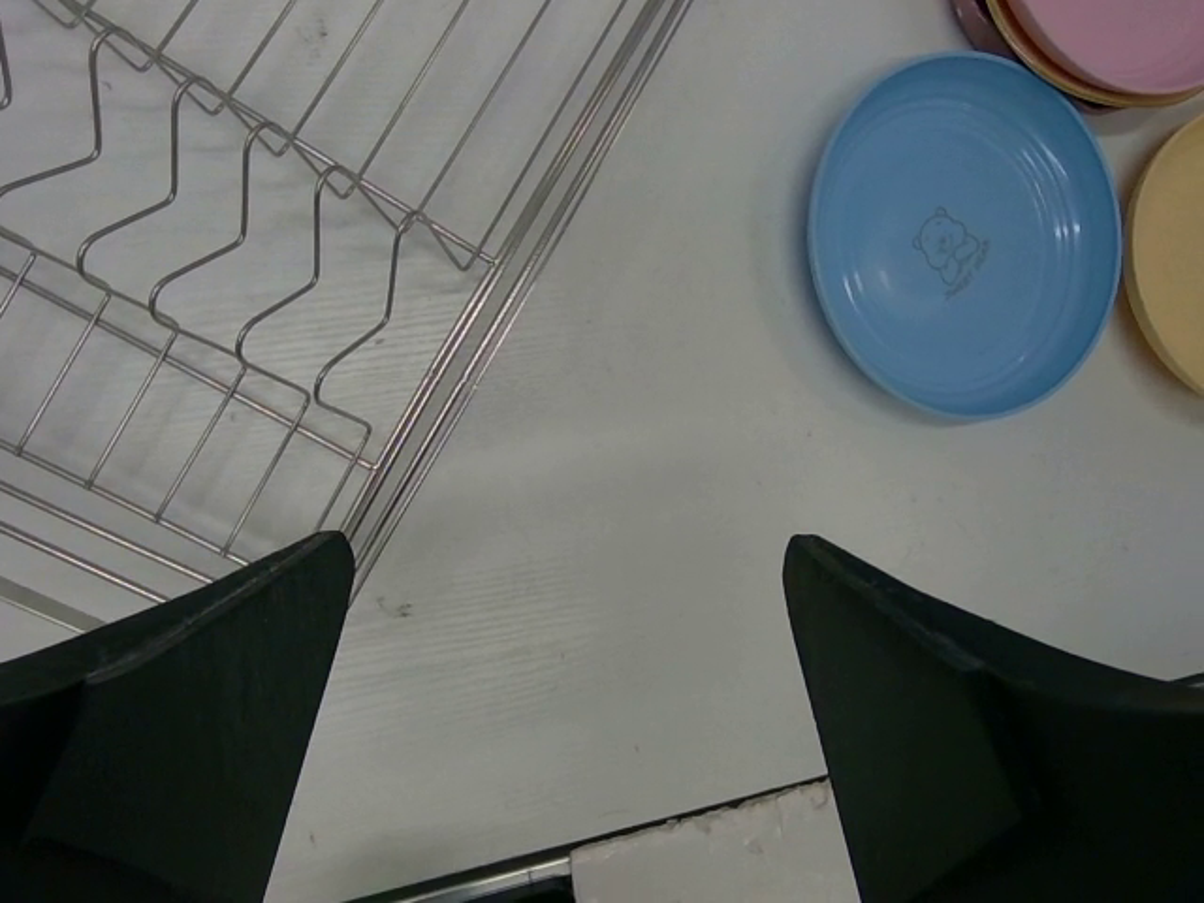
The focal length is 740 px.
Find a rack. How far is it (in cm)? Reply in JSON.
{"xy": [286, 215], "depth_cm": 33.1}
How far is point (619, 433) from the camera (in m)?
0.375
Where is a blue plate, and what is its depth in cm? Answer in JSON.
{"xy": [964, 224], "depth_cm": 41.3}
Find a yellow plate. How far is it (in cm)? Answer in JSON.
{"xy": [1163, 254], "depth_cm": 44.4}
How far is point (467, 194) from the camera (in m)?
0.351
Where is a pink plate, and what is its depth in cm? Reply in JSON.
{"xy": [1125, 46], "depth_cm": 40.8}
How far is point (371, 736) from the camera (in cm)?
35.2
